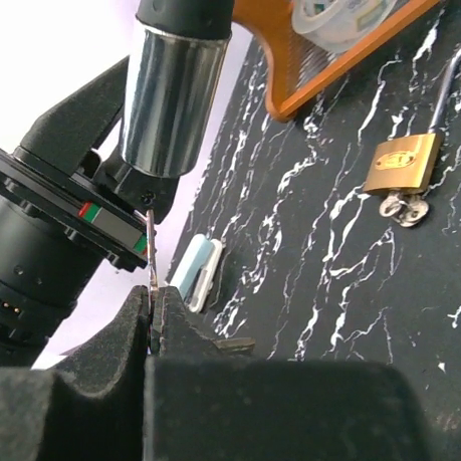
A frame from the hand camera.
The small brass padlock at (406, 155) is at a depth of 34.8cm.
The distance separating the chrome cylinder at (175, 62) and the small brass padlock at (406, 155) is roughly 30.5cm.
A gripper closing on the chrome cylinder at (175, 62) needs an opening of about 2.3cm.
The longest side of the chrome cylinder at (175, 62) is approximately 3.8cm.
